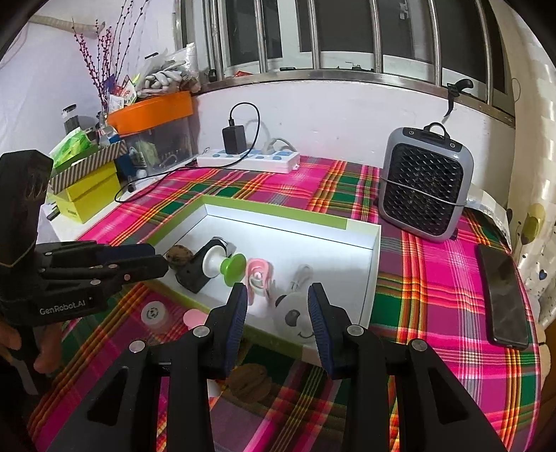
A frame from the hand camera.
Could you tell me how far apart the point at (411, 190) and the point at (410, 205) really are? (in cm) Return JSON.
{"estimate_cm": 2.0}

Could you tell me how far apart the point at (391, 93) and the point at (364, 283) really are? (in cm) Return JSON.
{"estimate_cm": 40.6}

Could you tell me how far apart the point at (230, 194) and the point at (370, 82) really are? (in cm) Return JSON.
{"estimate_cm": 38.1}

